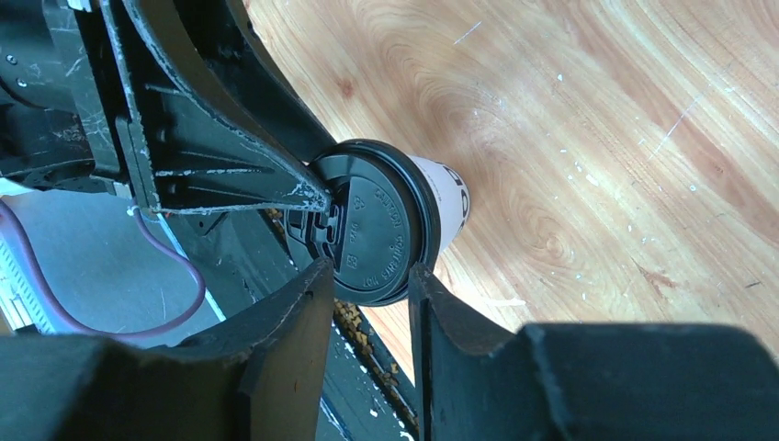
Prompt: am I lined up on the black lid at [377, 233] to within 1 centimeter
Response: No

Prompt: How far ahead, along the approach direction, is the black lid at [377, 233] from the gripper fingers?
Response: Approximately 1.5 inches

